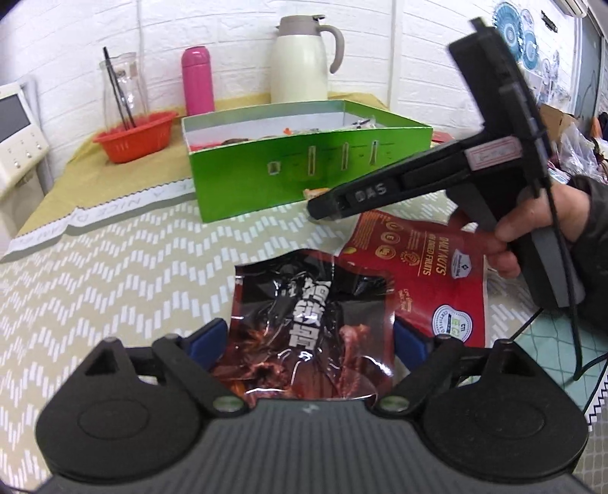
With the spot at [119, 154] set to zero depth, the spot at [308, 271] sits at -0.247 meters.
